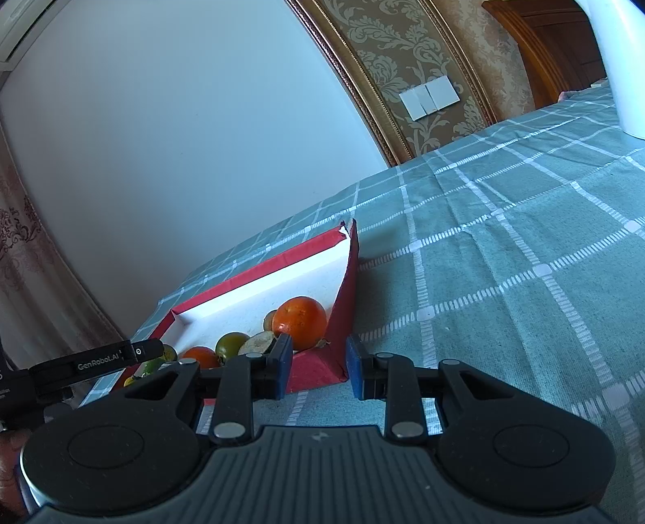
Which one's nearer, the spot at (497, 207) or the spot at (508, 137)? spot at (497, 207)
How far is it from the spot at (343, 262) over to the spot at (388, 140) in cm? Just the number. 57.4
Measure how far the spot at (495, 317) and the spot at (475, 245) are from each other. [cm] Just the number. 8.7
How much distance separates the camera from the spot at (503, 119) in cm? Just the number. 79.0
